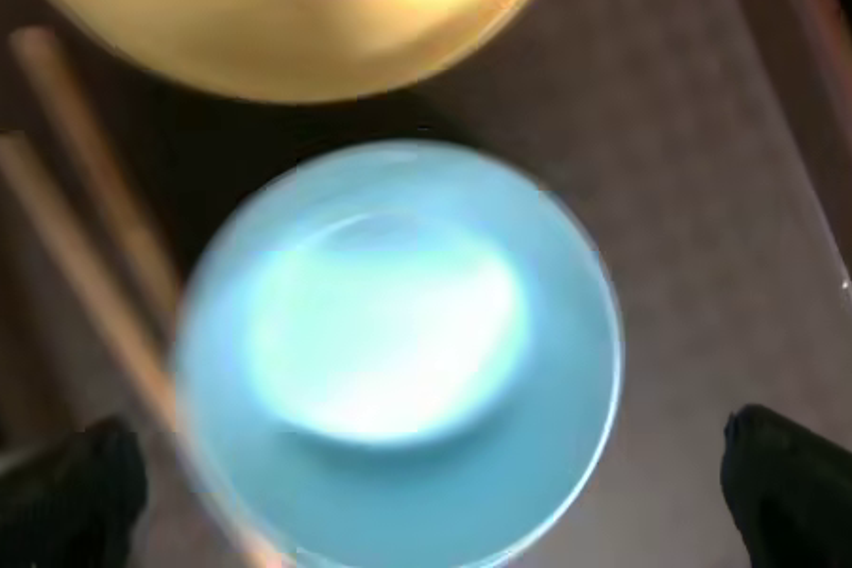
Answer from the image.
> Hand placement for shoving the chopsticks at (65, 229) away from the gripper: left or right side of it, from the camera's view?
right
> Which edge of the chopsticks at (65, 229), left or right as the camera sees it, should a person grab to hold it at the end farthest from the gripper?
left
